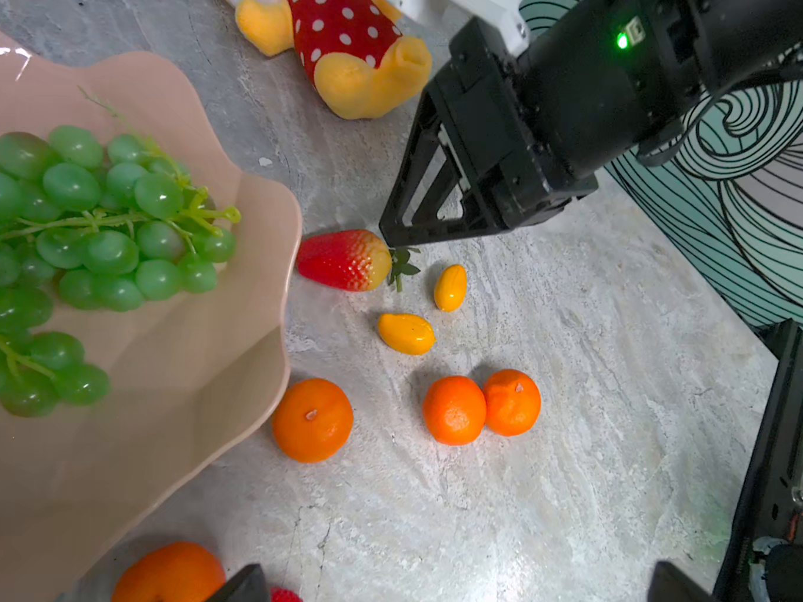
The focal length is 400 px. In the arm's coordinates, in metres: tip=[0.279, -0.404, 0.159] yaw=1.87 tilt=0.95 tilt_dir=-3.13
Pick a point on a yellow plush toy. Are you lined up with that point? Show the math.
Yellow plush toy: pixel (367, 67)
Going straight down, the gripper lands at: (355, 562)
Offset right in the image: about -0.031 m (measured parallel to the ground, though from here the point appears right of the landing spot)
Offset up in the image: about 0.289 m
Image right, in the arm's axes = (cos(yaw), sin(yaw)) = (cos(1.87), sin(1.87)) = (-0.295, 0.956)
Image up, in the arm's axes = (-sin(yaw), cos(yaw)) = (-0.956, -0.295)
Move = offset right * image right + offset up * image up = -0.031 * (-0.295, 0.956) + 0.289 * (-0.956, -0.295) = (-0.267, -0.115) m
Target = tip + move = (0.279, -0.404) + (-0.267, -0.115) = (0.012, -0.519) m
Length of the move = sqrt((-0.267)^2 + (-0.115)^2) = 0.291 m
Lined up (within 0.02 m)? 0.291 >= 0.02, so no
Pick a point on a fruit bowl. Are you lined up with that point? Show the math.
Fruit bowl: pixel (22, 494)
Going straight down, the gripper lands at: (355, 562)
Offset right in the image: about -0.140 m
Offset up in the image: about 0.027 m
Image right, in the arm's axes = (cos(yaw), sin(yaw)) = (cos(1.87), sin(1.87)) = (-0.295, 0.956)
Image up, in the arm's axes = (-sin(yaw), cos(yaw)) = (-0.956, -0.295)
Move = offset right * image right + offset up * image up = -0.140 * (-0.295, 0.956) + 0.027 * (-0.956, -0.295) = (0.015, -0.142) m
Target = tip + move = (0.279, -0.404) + (0.015, -0.142) = (0.294, -0.546) m
Length of the move = sqrt(0.015^2 + (-0.142)^2) = 0.143 m
Lined up (within 0.02 m)? 0.143 >= 0.02, so no
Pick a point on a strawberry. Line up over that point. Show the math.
Strawberry: pixel (347, 261)
Going straight down, the gripper lands at: (355, 562)
Offset right in the image: about -0.026 m
Offset up in the image: about 0.161 m
Image right, in the arm's axes = (cos(yaw), sin(yaw)) = (cos(1.87), sin(1.87)) = (-0.295, 0.956)
Image up, in the arm's axes = (-sin(yaw), cos(yaw)) = (-0.956, -0.295)
Move = offset right * image right + offset up * image up = -0.026 * (-0.295, 0.956) + 0.161 * (-0.956, -0.295) = (-0.146, -0.072) m
Target = tip + move = (0.279, -0.404) + (-0.146, -0.072) = (0.133, -0.476) m
Length of the move = sqrt((-0.146)^2 + (-0.072)^2) = 0.163 m
Already lined up (within 0.02 m)? 0.163 >= 0.02, so no
